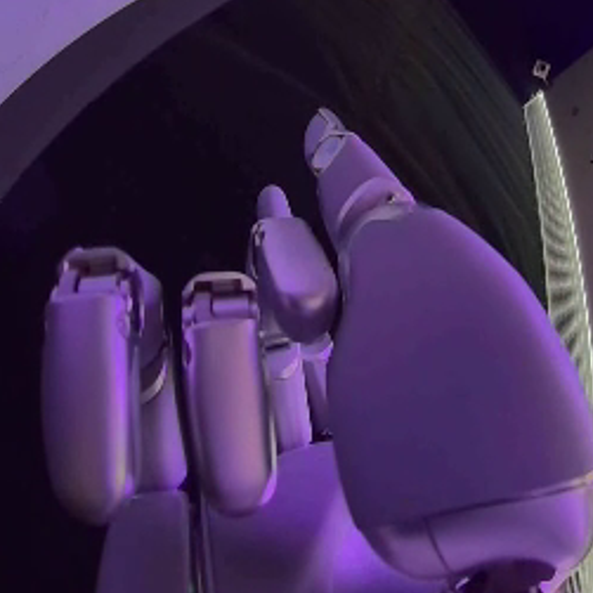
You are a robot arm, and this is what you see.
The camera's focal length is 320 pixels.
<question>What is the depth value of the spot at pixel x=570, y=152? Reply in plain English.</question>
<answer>Somewhere near 1.61 m.</answer>
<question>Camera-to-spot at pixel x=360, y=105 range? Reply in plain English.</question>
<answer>The camera is 0.92 m from the spot at pixel x=360, y=105.</answer>
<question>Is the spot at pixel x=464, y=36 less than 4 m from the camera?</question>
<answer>yes</answer>
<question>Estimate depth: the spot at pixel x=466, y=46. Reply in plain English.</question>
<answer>Approximately 1.73 m.</answer>
